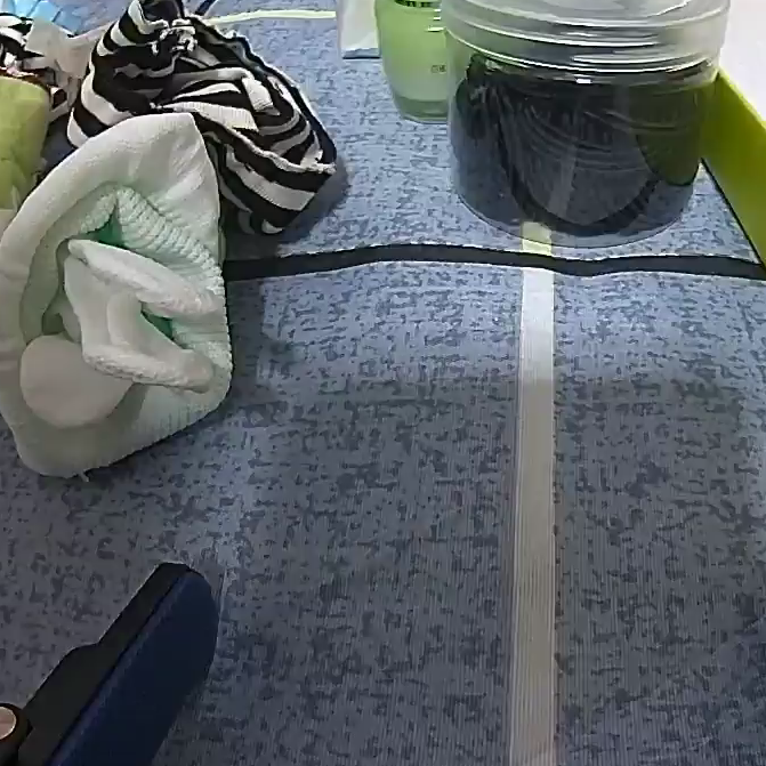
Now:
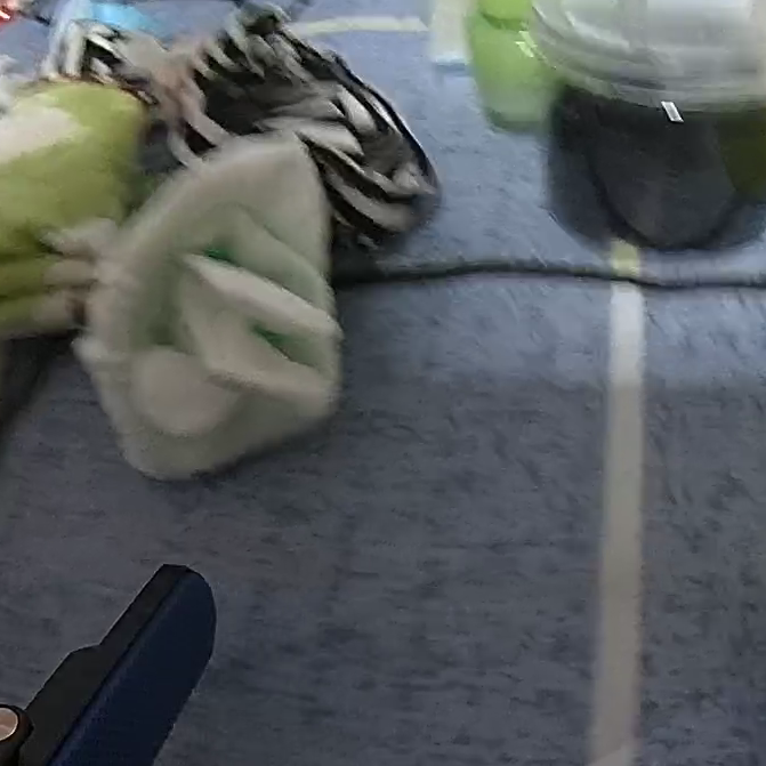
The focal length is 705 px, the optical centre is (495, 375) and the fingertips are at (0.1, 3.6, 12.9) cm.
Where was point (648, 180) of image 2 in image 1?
[561, 159]
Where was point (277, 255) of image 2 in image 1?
[165, 235]
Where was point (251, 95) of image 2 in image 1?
[149, 76]
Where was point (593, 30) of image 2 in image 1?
[501, 2]
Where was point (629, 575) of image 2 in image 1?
[544, 571]
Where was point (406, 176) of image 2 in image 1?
[310, 160]
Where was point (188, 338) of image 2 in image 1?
[76, 325]
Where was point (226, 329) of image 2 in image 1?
[112, 314]
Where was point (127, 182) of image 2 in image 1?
[27, 172]
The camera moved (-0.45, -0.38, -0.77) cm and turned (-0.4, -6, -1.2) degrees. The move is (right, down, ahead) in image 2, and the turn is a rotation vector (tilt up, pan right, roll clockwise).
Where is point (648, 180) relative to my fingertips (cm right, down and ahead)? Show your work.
Same point in image 1: (561, 159)
Lens distortion: small
With the camera's turn undone = (561, 159) rotated by (0.4, 6, 1.2) degrees = (641, 152)
Shift in y = 152 − 180 = -28 px
Pixels from centre = 152 − 375 = -223 px
Depth = (focal length × move down − pixels from centre × move ahead) ÷ shift = (705 × (-0.38) − (-223) × (-0.77)) ÷ (-28) = (-267.9 − 171.71) ÷ (-28) = -439.61 ÷ (-28) = 15.7 cm
Right of the camera ≈ 3.6 cm
Down from the camera ≈ -4.5 cm
Offset = (right, down, depth) − fingertips = (3.6, -4.5, 15.7) − (0.1, 3.6, 12.9) = (3.5, -8.1, 2.8) cm
Would the fingertips close on that exact spot? no
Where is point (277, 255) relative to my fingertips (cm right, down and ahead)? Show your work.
Same point in image 1: (165, 235)
Lens distortion: too large to triangulate
Depth ≈ 12.6 cm
Right of the camera ≈ -4.1 cm
Down from the camera ≈ -2.3 cm
Offset = (right, down, depth) − fingertips = (-4.1, -2.3, 12.6) − (0.1, 3.6, 12.9) = (-4.2, -5.9, -0.3) cm
Would the fingertips close on that exact spot? no
